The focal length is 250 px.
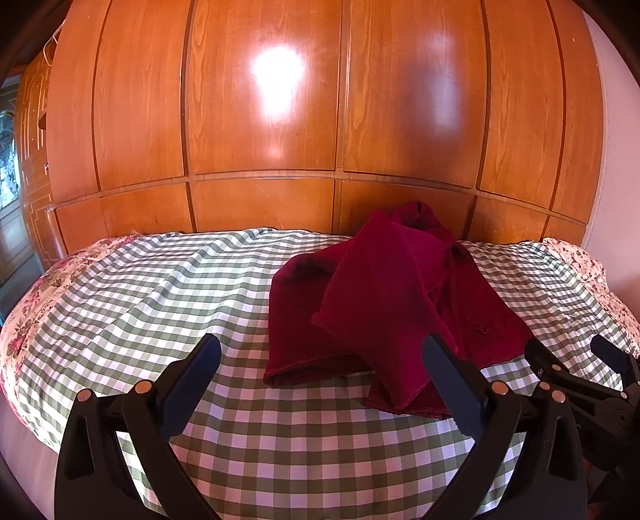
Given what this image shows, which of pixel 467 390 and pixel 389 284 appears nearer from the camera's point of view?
pixel 467 390

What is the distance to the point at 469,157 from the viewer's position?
52.3 cm

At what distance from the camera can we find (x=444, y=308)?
33.4 cm

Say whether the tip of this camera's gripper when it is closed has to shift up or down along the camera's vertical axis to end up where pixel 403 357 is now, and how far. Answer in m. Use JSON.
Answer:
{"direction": "down", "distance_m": 0.041}

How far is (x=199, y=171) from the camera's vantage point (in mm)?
555

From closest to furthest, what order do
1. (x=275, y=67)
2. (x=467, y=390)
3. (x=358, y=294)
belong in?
(x=467, y=390) < (x=358, y=294) < (x=275, y=67)

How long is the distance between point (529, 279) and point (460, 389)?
23.65 inches

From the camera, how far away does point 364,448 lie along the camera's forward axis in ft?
0.602

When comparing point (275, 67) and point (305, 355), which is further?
point (275, 67)

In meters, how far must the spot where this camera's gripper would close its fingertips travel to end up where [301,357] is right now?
0.136

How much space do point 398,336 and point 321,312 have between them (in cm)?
7.0

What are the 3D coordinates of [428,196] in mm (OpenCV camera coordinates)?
(287, -195, 591)

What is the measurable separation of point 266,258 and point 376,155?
0.356m

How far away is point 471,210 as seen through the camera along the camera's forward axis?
0.607 m

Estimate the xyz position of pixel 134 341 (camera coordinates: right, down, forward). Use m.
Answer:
(-0.268, 0.104, 0.274)

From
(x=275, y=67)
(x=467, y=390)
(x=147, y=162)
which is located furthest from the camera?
(x=147, y=162)

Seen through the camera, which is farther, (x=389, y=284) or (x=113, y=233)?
(x=113, y=233)

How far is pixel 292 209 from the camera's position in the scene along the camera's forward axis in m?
0.618

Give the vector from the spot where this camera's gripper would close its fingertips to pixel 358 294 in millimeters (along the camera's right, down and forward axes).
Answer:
(33, -14, 79)

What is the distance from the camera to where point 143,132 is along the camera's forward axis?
473mm

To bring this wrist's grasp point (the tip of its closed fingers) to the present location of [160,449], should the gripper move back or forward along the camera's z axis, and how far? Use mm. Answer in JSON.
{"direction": "back", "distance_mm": 91}

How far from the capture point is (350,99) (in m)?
0.469

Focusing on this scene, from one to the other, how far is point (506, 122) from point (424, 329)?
26.58 inches

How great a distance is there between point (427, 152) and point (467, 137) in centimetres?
13.3

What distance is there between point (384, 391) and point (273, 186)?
0.523 metres

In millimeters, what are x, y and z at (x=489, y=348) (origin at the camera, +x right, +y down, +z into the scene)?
(225, 104, 261)

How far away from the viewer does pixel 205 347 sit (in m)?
0.092
